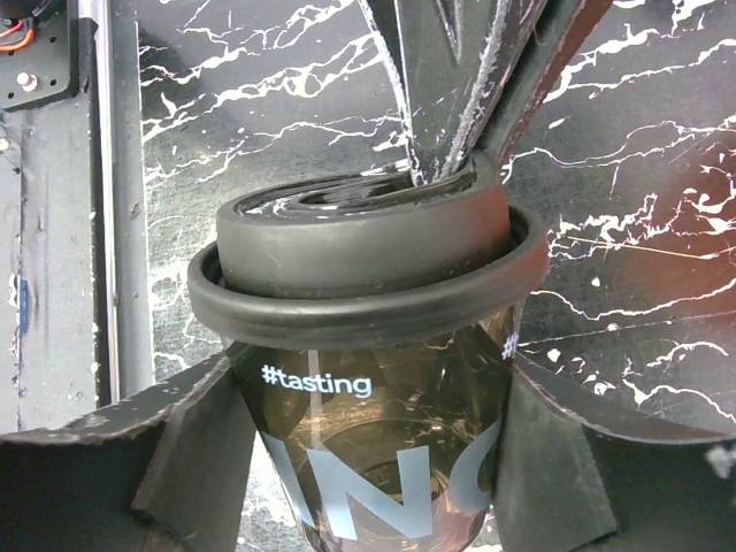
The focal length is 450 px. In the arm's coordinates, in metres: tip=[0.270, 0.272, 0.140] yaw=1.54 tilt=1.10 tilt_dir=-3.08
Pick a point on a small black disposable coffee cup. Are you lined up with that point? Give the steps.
Small black disposable coffee cup: pixel (361, 298)
Going straight down, the gripper lands at: (367, 339)
Gap right in the picture ≈ 0.012 m
Gap up in the picture ≈ 0.001 m
Picture right, in the arm's axes = (cos(yaw), sin(yaw)) = (cos(1.54), sin(1.54)) = (0.031, 1.000)
Picture up, in the arm's axes = (-sin(yaw), cos(yaw)) = (-1.000, 0.031)
Move = gap right × picture right + gap up × picture up = 0.012 × (0.031, 1.000) + 0.001 × (-1.000, 0.031) = (-0.001, 0.012) m
New position = tip + move = (0.270, 0.272) + (-0.001, 0.012) = (0.269, 0.284) m
Length of the move = √((-0.001)² + 0.012²) = 0.012 m
Lined up (within 0.02 m)? 0.012 < 0.02, so yes
